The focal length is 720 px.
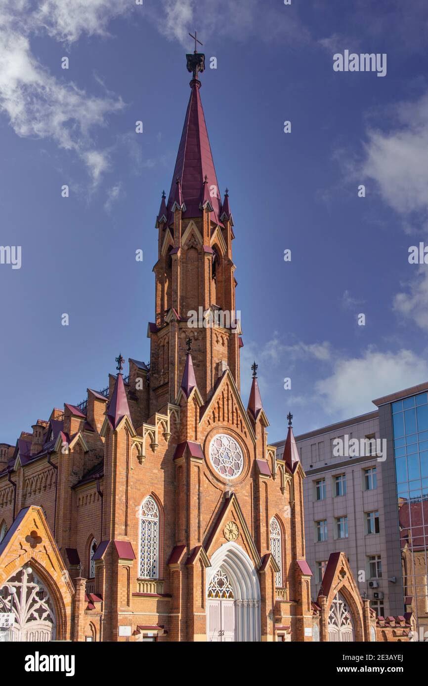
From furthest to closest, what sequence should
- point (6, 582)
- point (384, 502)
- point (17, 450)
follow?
point (384, 502)
point (17, 450)
point (6, 582)

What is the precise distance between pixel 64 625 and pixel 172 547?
9036 mm

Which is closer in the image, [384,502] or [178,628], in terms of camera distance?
[178,628]

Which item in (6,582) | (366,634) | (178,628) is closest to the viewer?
(6,582)

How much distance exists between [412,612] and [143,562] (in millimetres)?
21623

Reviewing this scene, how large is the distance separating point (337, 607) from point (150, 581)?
1116 centimetres

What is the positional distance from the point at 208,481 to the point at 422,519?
22116 mm

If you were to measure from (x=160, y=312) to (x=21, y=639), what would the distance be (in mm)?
21829

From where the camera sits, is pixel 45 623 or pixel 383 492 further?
pixel 383 492

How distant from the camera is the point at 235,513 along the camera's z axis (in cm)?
3528

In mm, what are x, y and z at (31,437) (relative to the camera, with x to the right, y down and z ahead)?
(-11591, 5976, 45406)

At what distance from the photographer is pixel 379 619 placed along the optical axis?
3822cm

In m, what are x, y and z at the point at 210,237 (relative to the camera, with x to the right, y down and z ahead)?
(-0.22, -6.22, 41.97)

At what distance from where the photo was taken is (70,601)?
24.7 meters

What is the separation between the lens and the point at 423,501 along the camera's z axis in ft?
167

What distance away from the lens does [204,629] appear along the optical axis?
31531 millimetres

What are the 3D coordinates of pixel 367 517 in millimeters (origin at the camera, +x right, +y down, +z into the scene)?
(12112, 13784, 56281)

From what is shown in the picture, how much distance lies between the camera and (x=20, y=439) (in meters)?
41.9

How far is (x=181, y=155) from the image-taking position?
45.9 metres

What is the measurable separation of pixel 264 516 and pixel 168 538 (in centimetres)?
611

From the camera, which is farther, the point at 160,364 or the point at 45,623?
the point at 160,364

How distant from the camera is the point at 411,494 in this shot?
5172 centimetres
